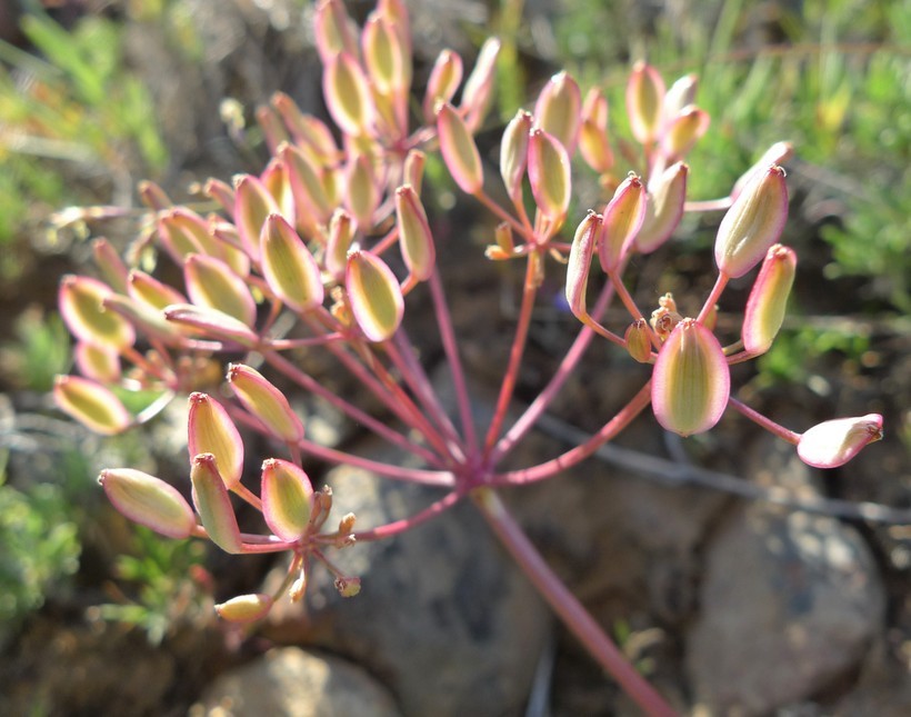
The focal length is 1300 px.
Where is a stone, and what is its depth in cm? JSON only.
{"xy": [780, 601], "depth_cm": 34.2}
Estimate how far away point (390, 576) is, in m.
0.345
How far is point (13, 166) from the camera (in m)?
0.434
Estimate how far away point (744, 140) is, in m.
0.374
